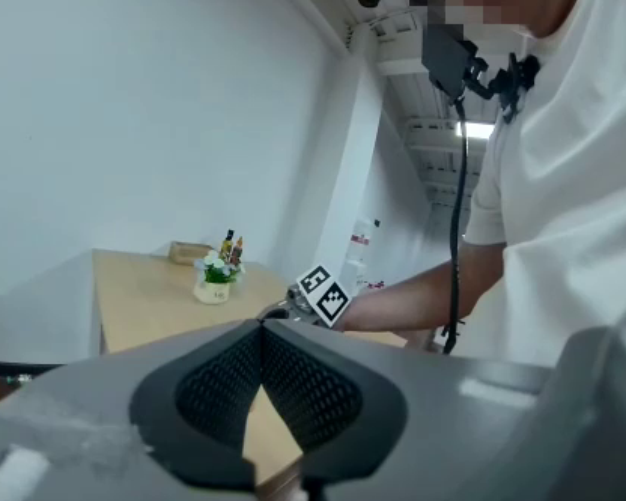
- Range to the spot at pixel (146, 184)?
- 79.9 cm from the camera.
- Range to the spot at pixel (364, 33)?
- 145.3 cm from the camera.
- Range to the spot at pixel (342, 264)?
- 200.5 cm from the camera.
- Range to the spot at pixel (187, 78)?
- 75.4 cm from the camera.
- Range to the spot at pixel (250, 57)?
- 96.7 cm from the camera.
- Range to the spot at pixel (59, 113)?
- 40.1 cm from the camera.
